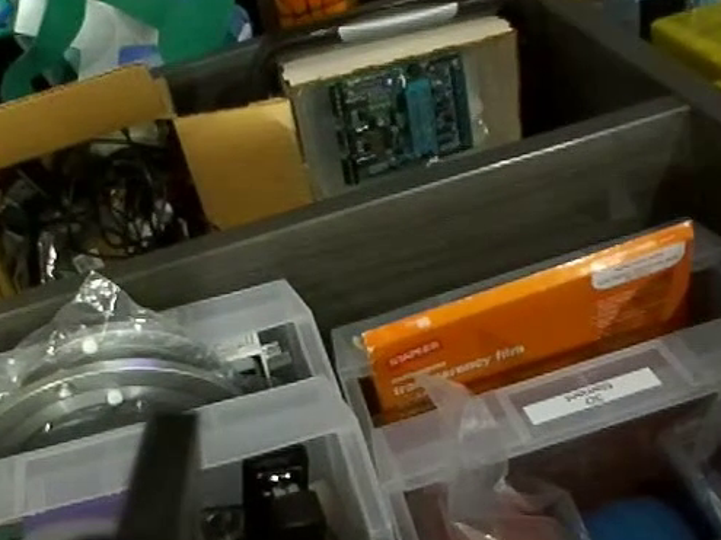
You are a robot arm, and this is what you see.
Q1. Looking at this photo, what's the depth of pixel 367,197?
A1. About 72.3 cm

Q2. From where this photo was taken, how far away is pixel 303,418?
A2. About 58.8 cm

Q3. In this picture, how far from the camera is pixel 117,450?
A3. About 59.7 cm

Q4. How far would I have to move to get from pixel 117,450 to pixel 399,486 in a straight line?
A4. About 16.2 cm

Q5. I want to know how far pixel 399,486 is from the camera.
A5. About 60.1 cm

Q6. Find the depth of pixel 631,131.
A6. About 74.2 cm

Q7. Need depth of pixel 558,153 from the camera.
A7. About 73.5 cm

